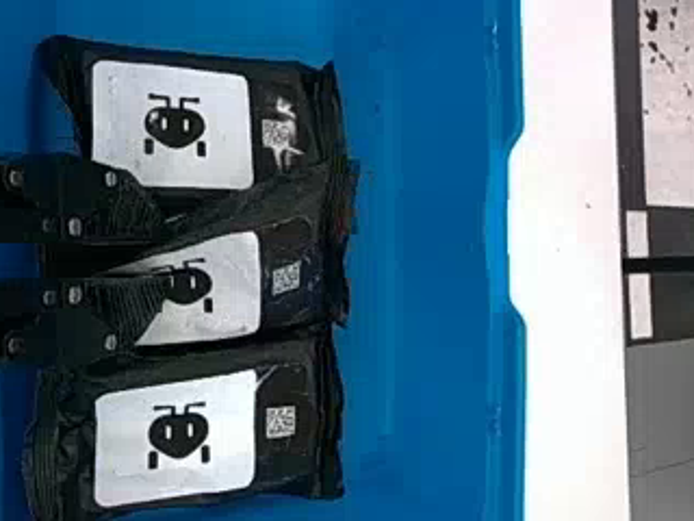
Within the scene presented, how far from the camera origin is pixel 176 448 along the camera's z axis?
0.625 feet

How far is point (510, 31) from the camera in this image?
0.227m

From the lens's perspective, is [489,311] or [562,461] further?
[562,461]

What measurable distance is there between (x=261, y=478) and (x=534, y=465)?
203 mm

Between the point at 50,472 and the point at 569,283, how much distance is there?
328 millimetres

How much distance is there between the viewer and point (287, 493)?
220 mm

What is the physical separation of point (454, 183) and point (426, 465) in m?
0.146

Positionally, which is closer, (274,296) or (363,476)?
(274,296)

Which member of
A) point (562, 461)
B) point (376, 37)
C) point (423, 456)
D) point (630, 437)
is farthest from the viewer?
point (630, 437)

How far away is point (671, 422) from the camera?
1.632 m

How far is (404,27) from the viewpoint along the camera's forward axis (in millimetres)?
271

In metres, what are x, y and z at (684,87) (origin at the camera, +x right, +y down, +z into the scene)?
(1.186, -0.610, 1.733)

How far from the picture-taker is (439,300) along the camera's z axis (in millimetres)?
248

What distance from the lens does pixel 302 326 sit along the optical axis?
220 millimetres

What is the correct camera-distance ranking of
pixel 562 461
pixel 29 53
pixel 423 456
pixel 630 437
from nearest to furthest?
pixel 29 53 → pixel 423 456 → pixel 562 461 → pixel 630 437

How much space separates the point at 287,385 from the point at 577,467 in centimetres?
24.5

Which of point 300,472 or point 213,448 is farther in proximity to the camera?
point 300,472

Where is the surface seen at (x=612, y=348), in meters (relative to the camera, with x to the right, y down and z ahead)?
(0.197, 0.065, 0.362)

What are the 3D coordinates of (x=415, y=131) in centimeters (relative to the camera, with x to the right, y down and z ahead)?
(3.8, -7.2, 26.6)

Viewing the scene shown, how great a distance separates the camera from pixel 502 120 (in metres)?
0.230

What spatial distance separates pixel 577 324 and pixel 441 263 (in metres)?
0.159

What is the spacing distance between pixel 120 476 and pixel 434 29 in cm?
26.2

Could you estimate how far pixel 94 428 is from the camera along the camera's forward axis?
177 millimetres
